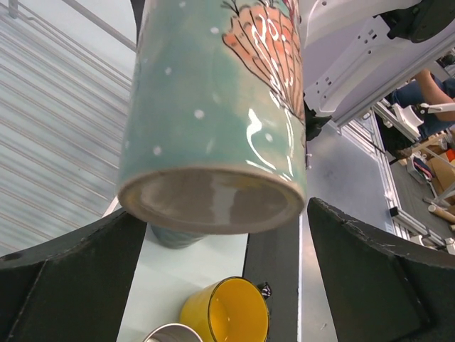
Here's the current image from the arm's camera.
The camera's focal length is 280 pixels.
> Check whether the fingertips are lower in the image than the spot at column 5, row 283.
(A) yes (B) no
(B) no
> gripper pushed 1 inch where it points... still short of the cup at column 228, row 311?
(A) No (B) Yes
(A) No
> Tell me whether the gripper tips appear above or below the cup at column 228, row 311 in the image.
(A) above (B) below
(A) above
